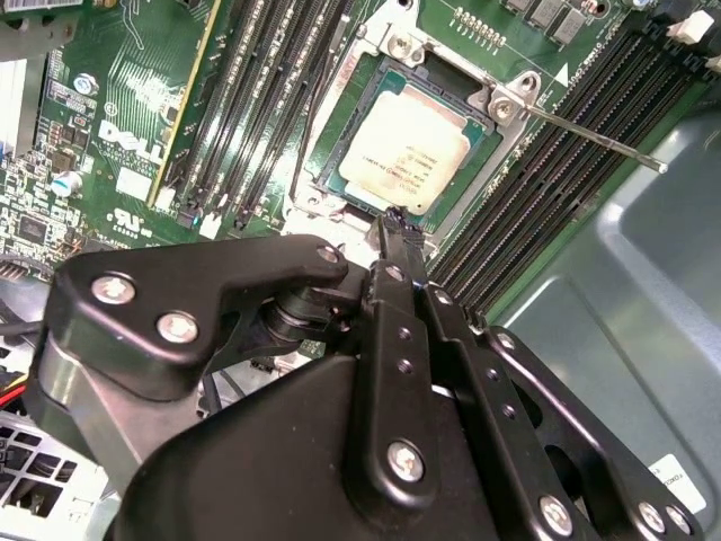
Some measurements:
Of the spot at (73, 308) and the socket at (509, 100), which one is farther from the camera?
the socket at (509, 100)

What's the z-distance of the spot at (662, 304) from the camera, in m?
approx. 0.155 meters

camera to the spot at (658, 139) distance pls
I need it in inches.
approx. 7.2 inches

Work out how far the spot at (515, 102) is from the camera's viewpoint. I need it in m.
approx. 0.170 meters

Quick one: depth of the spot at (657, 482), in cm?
approx. 9.1 centimeters

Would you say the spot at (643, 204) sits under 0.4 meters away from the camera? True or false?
true

